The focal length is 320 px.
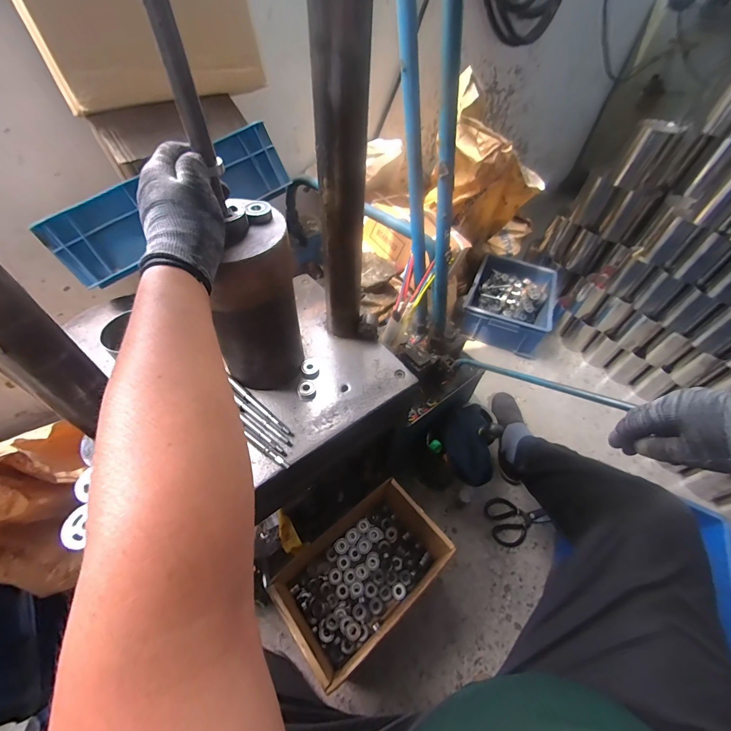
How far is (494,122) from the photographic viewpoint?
1.420m

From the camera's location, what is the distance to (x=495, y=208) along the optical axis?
110.2 centimetres

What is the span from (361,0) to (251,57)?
0.413 metres

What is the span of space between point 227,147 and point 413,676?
108.8cm

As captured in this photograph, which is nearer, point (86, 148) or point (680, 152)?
point (86, 148)

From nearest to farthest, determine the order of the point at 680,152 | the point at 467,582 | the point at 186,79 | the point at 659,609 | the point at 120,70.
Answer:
1. the point at 186,79
2. the point at 659,609
3. the point at 120,70
4. the point at 467,582
5. the point at 680,152

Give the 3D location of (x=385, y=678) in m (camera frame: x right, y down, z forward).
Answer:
(0.040, 0.619, 0.643)

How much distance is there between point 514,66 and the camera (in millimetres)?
1335

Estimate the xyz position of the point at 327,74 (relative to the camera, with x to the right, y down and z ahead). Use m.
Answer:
(-0.039, -0.303, 0.337)

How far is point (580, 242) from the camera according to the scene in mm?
1271

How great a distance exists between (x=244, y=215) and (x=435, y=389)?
0.575 meters

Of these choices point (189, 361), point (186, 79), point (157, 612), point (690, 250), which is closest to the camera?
point (157, 612)

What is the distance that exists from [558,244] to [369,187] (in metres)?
0.814

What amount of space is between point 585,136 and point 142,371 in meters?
2.560

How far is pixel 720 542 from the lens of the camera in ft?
2.287

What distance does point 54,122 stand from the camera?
59.9 cm

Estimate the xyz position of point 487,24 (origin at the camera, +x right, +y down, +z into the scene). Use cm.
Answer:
(39.8, -111.0, 105.7)

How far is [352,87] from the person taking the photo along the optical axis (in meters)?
0.351

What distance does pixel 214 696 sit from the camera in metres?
0.134

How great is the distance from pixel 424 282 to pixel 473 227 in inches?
27.20

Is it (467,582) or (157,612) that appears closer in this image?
(157,612)

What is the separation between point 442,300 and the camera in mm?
656

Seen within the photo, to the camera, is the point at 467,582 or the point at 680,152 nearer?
the point at 467,582
